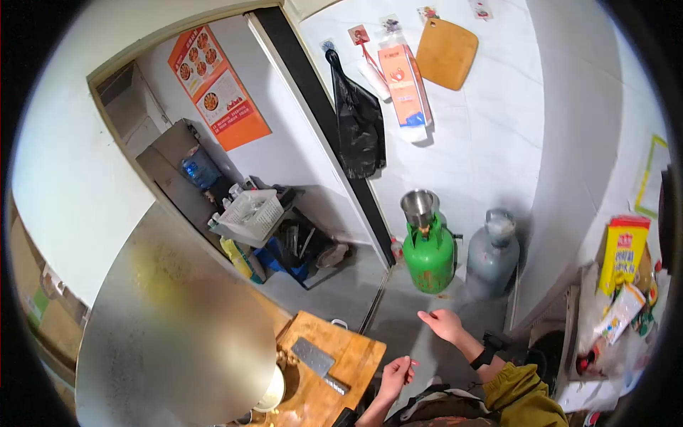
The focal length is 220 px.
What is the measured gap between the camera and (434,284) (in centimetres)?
125.0

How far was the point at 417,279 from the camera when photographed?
1299 mm

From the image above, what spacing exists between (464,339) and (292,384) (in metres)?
0.65

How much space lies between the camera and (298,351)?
738 millimetres

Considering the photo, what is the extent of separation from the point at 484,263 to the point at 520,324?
0.40 metres

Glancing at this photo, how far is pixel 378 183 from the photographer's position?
4.325 ft

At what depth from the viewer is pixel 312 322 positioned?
0.82 meters

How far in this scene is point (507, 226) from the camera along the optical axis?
31.83 inches

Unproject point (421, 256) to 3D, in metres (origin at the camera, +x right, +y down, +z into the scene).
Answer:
(0.449, 0.208, 1.194)

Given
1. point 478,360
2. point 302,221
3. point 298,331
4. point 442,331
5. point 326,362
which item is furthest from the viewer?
point 302,221

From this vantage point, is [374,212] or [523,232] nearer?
[523,232]

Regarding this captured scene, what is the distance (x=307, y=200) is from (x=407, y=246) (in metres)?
0.89

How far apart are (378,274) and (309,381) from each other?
1.20 metres

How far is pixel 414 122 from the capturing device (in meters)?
0.76

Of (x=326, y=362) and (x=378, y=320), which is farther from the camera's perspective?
(x=378, y=320)

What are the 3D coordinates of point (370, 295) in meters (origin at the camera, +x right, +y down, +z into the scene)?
(0.209, 0.585, 1.634)

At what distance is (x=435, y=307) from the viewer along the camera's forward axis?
4.314 feet

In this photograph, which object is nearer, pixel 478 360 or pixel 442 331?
pixel 478 360

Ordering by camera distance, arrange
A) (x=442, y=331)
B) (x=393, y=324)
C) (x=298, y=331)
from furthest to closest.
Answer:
(x=393, y=324) → (x=298, y=331) → (x=442, y=331)

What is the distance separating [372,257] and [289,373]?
1.29 meters

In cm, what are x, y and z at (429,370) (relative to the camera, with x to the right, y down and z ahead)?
(52.5, 91.2, 102.0)

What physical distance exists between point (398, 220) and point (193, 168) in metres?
2.02

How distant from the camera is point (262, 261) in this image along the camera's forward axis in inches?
88.39
